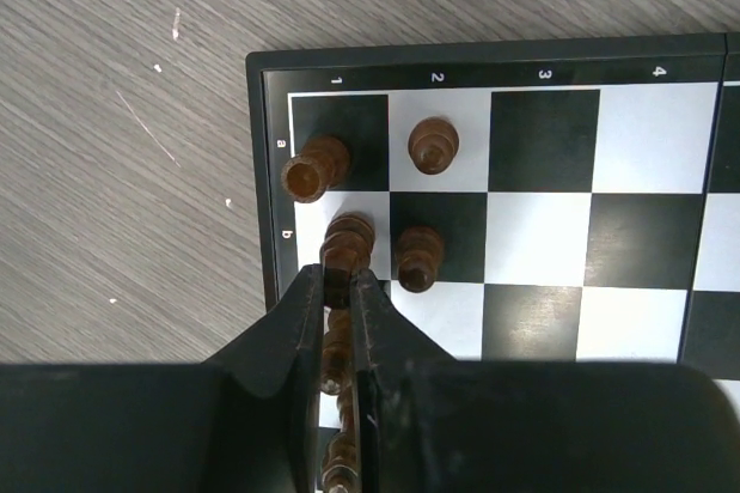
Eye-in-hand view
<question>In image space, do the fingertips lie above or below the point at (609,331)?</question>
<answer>In the image, the fingertips are above the point at (609,331).</answer>
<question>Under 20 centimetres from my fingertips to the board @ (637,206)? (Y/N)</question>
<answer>Y.</answer>
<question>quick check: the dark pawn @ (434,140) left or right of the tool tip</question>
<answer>The answer is right.</answer>
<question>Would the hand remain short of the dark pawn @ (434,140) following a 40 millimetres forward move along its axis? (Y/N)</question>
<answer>N.</answer>
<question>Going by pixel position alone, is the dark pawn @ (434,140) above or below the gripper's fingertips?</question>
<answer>In the picture, the dark pawn @ (434,140) is above the gripper's fingertips.</answer>
